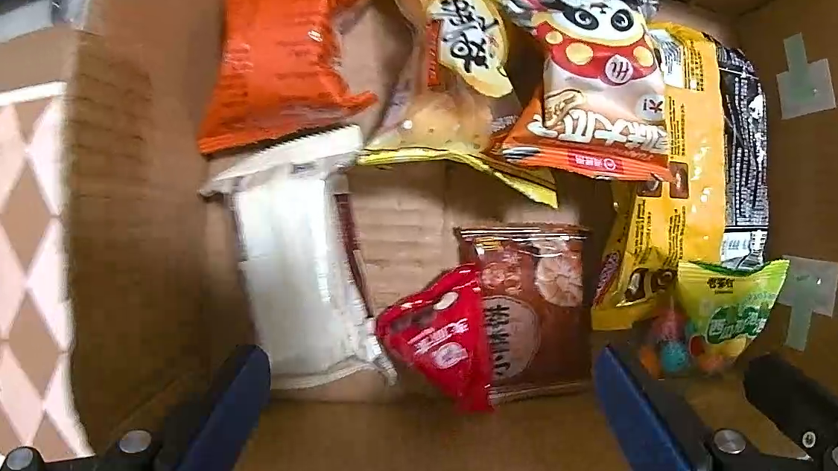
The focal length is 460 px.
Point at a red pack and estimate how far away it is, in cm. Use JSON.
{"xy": [442, 338], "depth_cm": 18.8}
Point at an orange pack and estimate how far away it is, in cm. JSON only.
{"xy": [276, 56], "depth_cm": 17.1}
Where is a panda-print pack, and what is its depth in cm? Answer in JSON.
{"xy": [597, 79], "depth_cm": 17.0}
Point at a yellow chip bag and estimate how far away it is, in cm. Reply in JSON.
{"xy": [464, 71], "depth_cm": 16.8}
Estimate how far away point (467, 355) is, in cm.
18.6
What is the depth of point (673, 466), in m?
0.070
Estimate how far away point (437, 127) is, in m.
0.172
